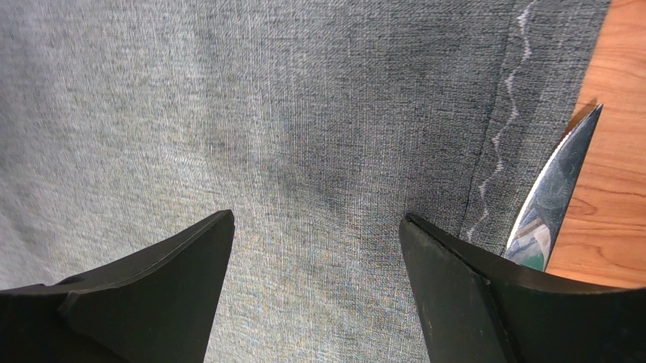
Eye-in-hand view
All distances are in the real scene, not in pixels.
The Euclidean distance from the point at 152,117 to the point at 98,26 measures 51 millimeters.
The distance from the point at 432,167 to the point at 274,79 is 79 millimeters.
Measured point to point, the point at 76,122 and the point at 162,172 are 64 millimeters apart.
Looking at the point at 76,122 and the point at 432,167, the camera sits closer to the point at 432,167.
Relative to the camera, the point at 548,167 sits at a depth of 126 millimeters.
